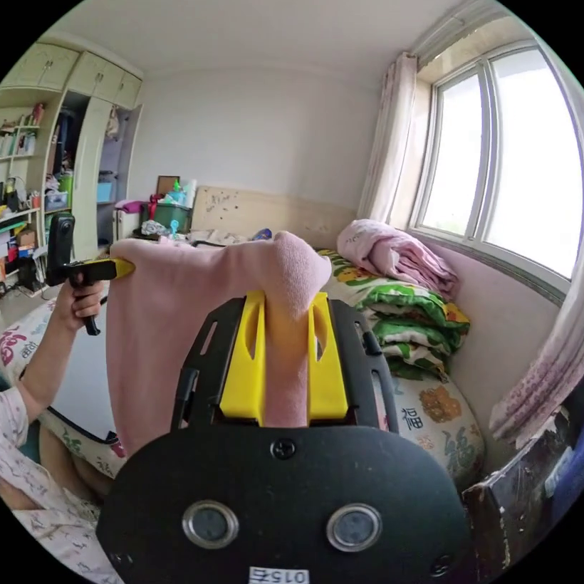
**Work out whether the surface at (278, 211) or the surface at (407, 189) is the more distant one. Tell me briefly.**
The surface at (278, 211), I'd say.

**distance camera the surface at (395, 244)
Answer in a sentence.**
I'd estimate 1.12 m.

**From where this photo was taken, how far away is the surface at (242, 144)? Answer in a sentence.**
The depth is 2.85 m.

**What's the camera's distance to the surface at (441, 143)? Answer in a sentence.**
It's about 1.67 m away.

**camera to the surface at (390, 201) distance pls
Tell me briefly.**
Roughly 2.30 m.

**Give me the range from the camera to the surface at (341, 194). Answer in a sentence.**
I'd say 3.16 m.

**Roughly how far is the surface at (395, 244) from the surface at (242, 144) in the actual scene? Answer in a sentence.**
The distance is about 3.16 m.

